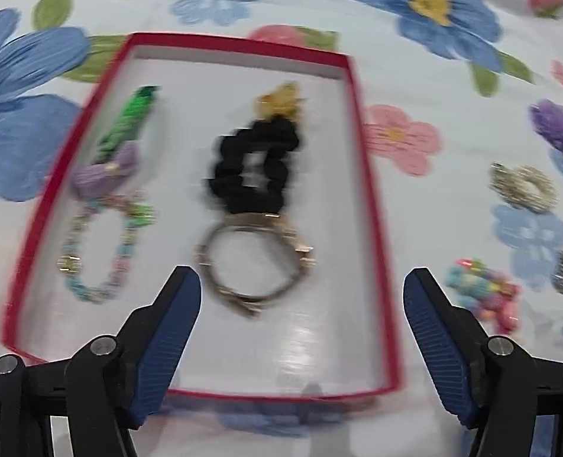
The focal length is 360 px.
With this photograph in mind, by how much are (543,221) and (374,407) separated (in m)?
0.255

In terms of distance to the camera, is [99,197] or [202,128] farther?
[202,128]

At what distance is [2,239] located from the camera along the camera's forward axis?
0.188 m

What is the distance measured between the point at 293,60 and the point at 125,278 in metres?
0.243

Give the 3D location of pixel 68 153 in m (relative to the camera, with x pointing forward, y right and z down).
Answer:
(0.218, -0.148, -0.047)

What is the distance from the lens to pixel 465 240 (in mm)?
263

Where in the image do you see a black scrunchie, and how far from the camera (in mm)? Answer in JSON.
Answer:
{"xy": [254, 162], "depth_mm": 244}

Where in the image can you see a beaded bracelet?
[100,252]

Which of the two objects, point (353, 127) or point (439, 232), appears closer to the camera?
point (439, 232)

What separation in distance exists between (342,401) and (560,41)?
2.404ft

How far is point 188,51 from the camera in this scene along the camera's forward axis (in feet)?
0.999

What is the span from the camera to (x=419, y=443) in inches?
6.13

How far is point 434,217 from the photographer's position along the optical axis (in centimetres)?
26.9

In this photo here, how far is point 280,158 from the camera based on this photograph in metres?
0.244

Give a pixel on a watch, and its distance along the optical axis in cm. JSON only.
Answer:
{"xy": [254, 257], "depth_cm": 22.8}

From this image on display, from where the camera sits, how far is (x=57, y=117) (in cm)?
24.1

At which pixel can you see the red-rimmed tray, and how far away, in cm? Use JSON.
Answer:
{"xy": [371, 204], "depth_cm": 23.5}

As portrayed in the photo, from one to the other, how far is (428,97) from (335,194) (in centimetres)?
17.1

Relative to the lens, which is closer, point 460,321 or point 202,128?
point 460,321

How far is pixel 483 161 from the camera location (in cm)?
31.1

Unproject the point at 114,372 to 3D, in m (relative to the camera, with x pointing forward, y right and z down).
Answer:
(0.073, -0.038, 0.034)
